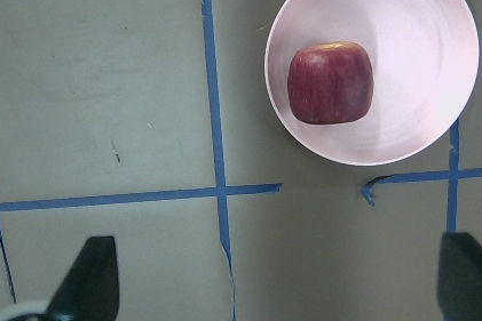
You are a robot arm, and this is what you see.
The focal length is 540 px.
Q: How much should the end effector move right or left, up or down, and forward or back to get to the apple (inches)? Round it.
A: right: 2, up: 1, forward: 12
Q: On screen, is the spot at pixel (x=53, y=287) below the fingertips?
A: yes
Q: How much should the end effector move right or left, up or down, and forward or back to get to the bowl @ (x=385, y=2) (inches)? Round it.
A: right: 5, up: 3, forward: 14
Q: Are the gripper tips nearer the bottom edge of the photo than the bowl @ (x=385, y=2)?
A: yes
